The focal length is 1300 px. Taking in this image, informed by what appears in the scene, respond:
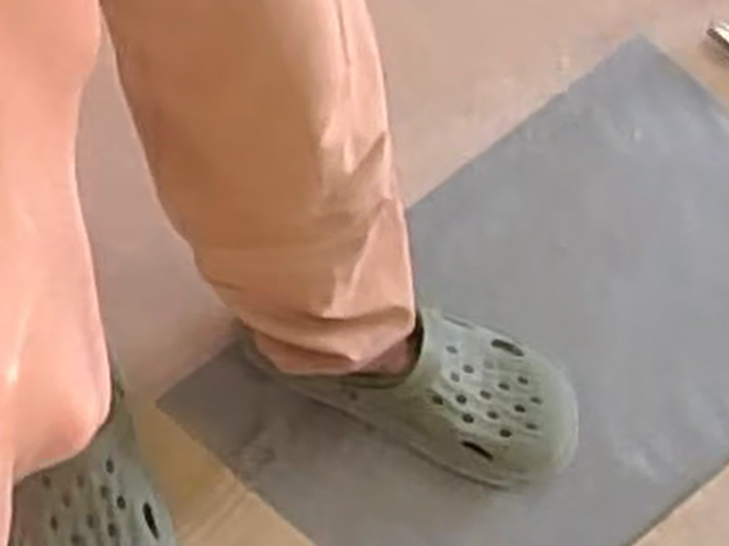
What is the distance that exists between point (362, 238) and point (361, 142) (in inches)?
4.52

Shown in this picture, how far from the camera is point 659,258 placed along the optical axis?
1.14 m

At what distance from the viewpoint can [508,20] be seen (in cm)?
124.1

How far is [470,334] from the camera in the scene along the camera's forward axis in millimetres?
1037

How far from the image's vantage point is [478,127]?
119.2cm

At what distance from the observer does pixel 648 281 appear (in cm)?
112.8

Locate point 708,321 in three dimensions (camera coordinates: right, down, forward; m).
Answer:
(0.292, 0.042, 1.104)

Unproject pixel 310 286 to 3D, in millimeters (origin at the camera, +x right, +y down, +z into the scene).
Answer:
(-37, 10, 899)

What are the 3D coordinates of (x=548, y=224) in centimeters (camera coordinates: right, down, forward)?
(16.2, -4.2, 114.9)

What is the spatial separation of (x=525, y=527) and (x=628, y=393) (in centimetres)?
15.2

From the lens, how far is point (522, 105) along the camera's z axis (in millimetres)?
1201

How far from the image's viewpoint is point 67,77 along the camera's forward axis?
28.3 cm

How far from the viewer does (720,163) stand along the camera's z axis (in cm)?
118.1

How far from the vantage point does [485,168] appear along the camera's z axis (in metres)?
1.17
